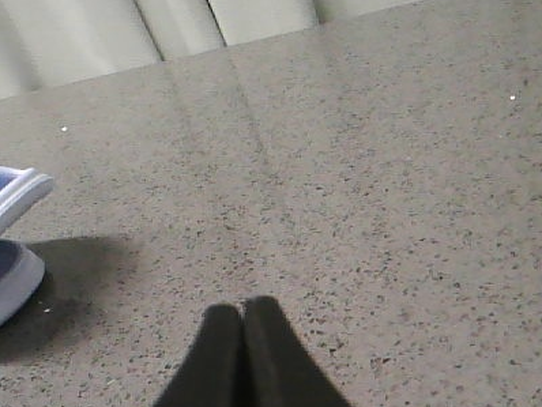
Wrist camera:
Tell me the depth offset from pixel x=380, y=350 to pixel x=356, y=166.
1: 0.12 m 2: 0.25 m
1
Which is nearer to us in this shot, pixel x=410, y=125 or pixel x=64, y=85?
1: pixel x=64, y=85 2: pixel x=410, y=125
2
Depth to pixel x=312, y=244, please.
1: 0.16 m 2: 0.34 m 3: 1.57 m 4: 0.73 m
2
